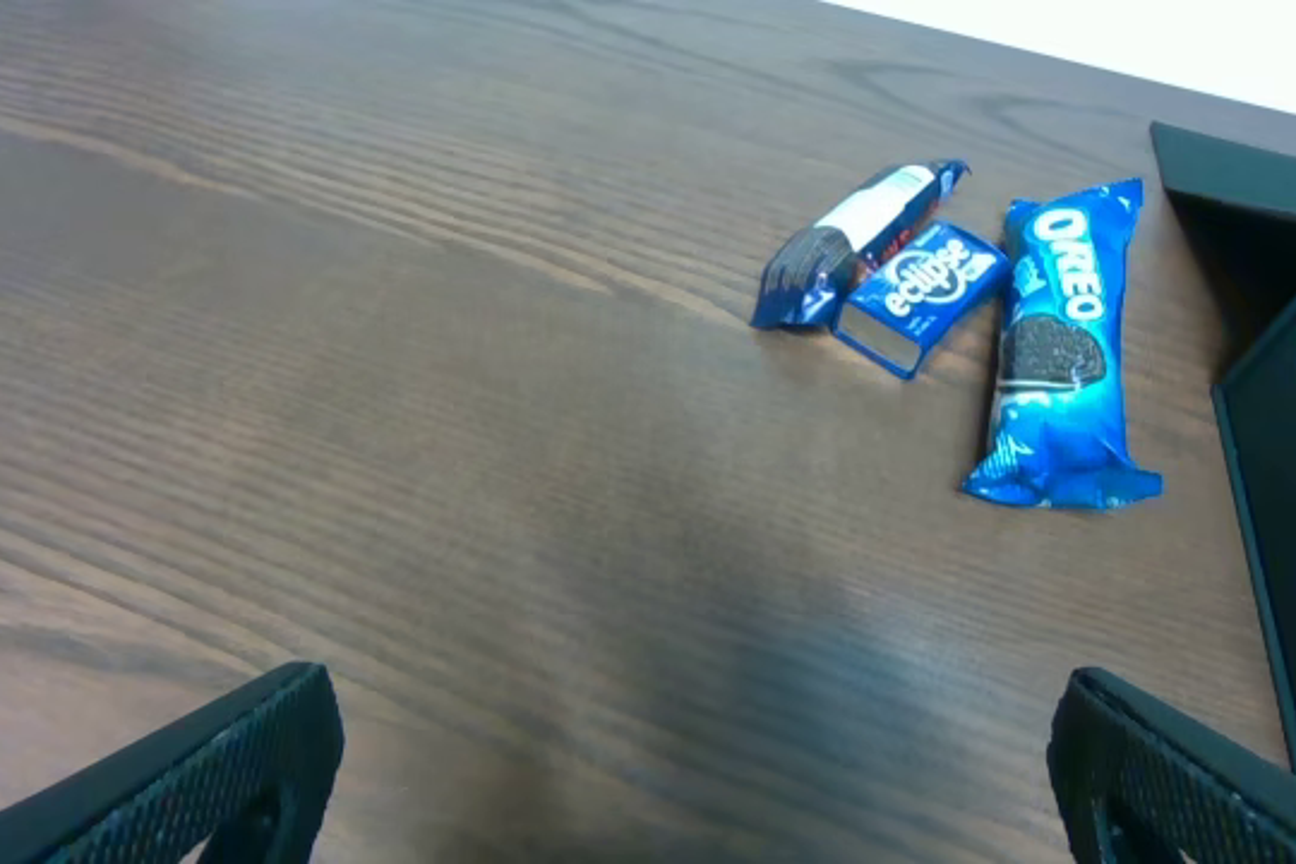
How broad is the blue Eclipse pack @ (x=949, y=272)?
A: 0.035 m B: 0.025 m C: 0.018 m
A

